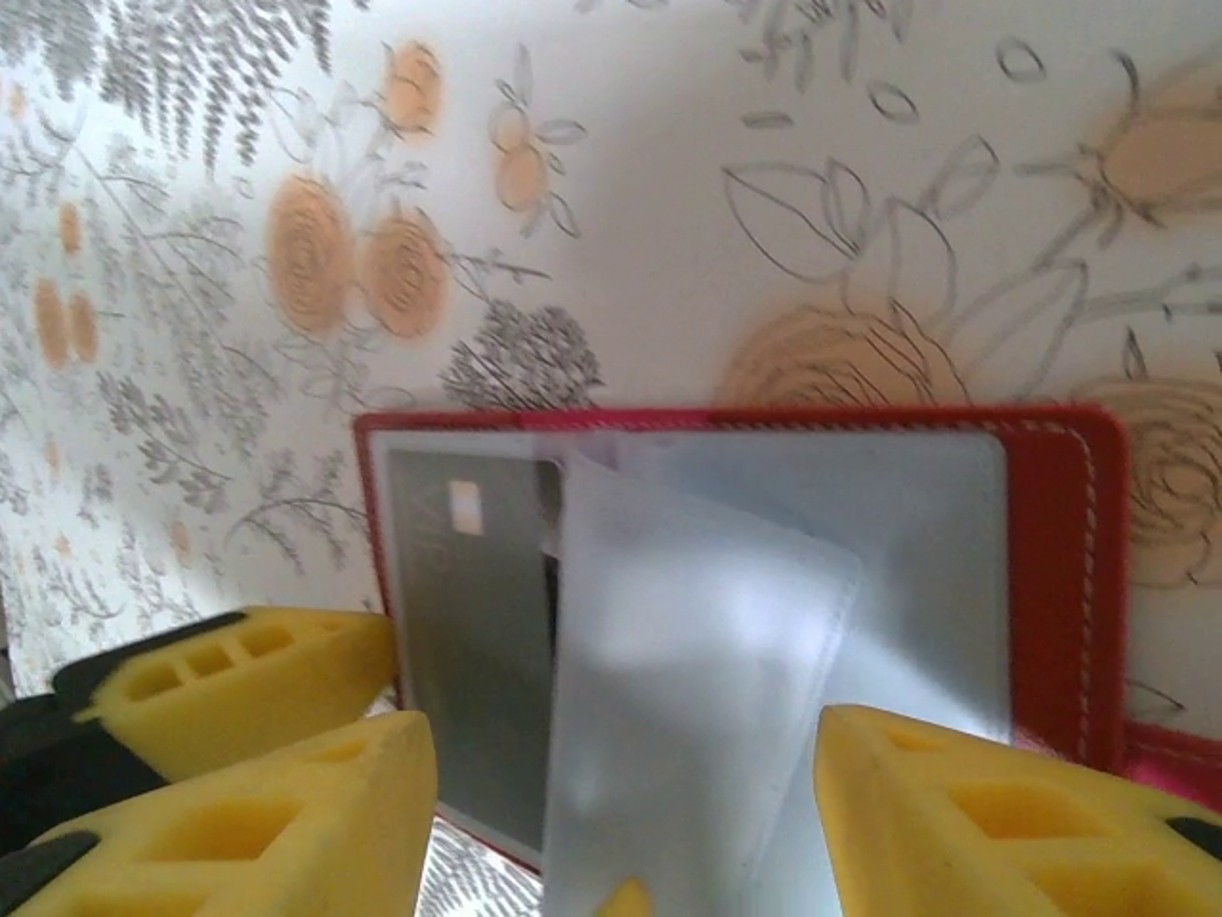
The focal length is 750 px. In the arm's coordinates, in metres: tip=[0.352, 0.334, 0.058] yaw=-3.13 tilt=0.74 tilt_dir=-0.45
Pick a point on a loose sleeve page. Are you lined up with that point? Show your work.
Loose sleeve page: at (707, 707)
Where the gripper would land if lowered straight down: (761, 653)
Error right in the picture ≈ -0.010 m
Error up in the picture ≈ -0.012 m
Picture right, in the arm's axes = (cos(yaw), sin(yaw)) = (cos(-3.13), sin(-3.13)) = (-1.000, -0.012)
Picture up, in the arm's axes = (-sin(yaw), cos(yaw)) = (0.012, -1.000)
Move = error right × picture right + error up × picture up = -0.010 × (-1.000, -0.012) + (-0.012) × (0.012, -1.000) = (0.010, 0.012) m
New position = tip + move = (0.352, 0.334) + (0.010, 0.012) = (0.362, 0.346) m
Length of the move = √(0.010² + 0.012²) = 0.016 m
Lined up (within 0.02 m)? 0.016 < 0.02, so yes
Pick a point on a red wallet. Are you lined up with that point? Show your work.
Red wallet: at (1072, 574)
Where the gripper would land if lowered straight down: (761, 653)
Error right in the picture ≈ 0.042 m
Error up in the picture ≈ 0.020 m
Picture right, in the arm's axes = (cos(yaw), sin(yaw)) = (cos(-3.13), sin(-3.13)) = (-1.000, -0.012)
Picture up, in the arm's axes = (-sin(yaw), cos(yaw)) = (0.012, -1.000)
Move = error right × picture right + error up × picture up = 0.042 × (-1.000, -0.012) + 0.020 × (0.012, -1.000) = (-0.042, -0.021) m
New position = tip + move = (0.352, 0.334) + (-0.042, -0.021) = (0.310, 0.313) m
Length of the move = √((-0.042)² + (-0.021)²) = 0.047 m
Lined up (within 0.02 m)? 0.047 ≥ 0.02, so no
